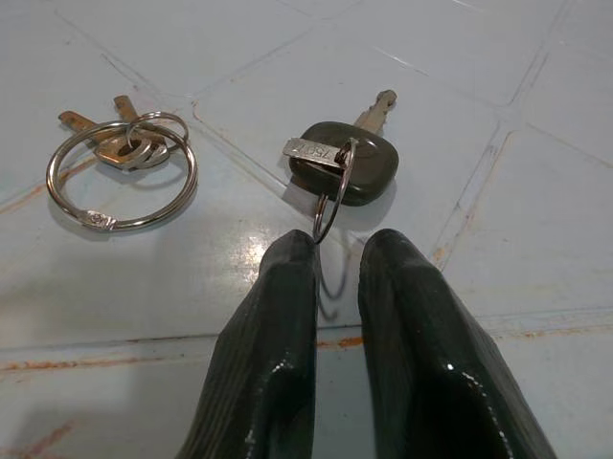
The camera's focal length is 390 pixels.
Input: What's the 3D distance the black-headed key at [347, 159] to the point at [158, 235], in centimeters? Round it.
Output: 6
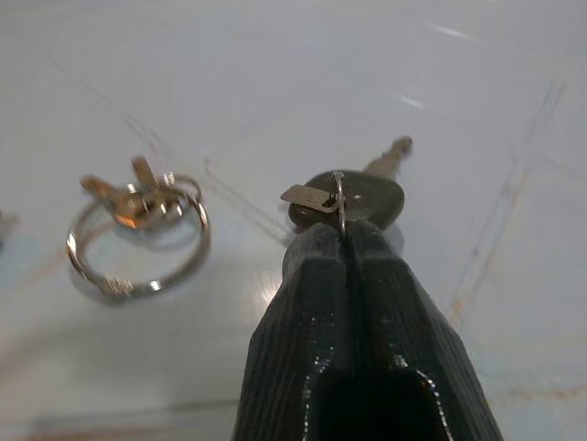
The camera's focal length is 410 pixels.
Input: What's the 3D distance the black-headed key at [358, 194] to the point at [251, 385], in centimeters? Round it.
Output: 7
